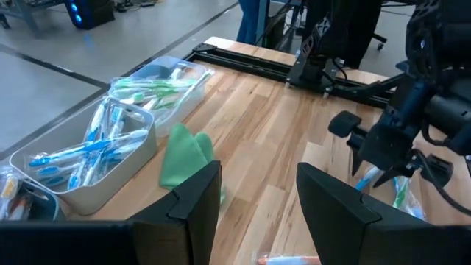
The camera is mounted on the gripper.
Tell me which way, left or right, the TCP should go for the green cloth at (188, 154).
I'm going with left.
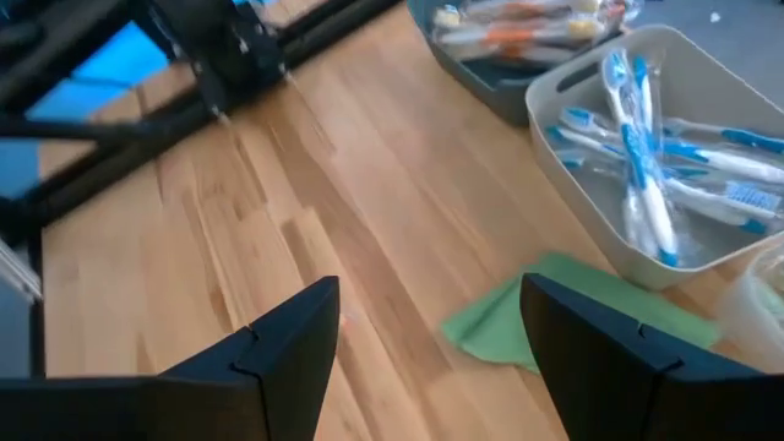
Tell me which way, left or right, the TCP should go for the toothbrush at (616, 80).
I'm going with right.
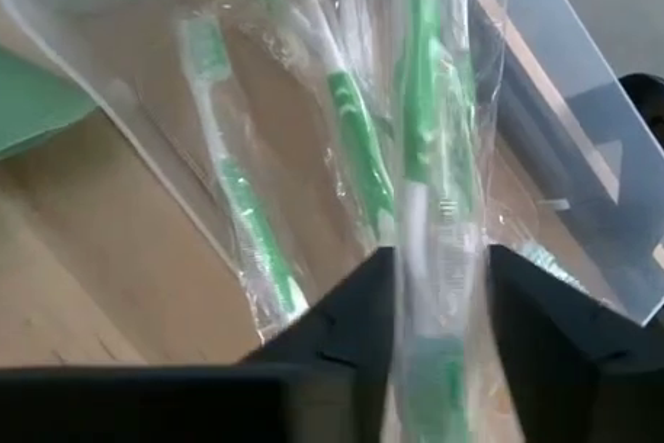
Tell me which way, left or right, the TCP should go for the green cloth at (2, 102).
I'm going with left.
